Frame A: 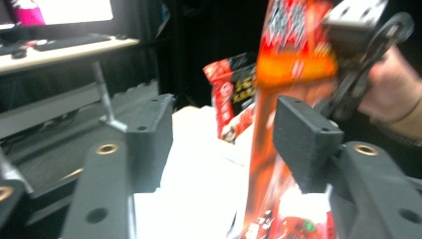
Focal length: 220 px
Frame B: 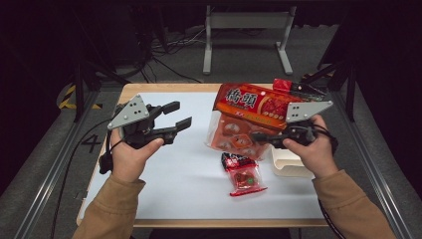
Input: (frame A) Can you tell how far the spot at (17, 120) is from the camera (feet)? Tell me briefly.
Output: Close to 4.5 feet.
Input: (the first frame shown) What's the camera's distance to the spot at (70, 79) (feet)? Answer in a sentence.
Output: It's 6.5 feet away.
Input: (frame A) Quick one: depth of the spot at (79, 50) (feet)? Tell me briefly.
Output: Around 3.8 feet.
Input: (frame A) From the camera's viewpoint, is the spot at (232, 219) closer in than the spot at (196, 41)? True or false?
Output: true
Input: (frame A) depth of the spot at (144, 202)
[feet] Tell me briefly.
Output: Depth: 1.3 feet.
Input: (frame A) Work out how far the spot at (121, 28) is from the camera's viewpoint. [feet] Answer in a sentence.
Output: The camera is 7.3 feet from the spot at (121, 28).
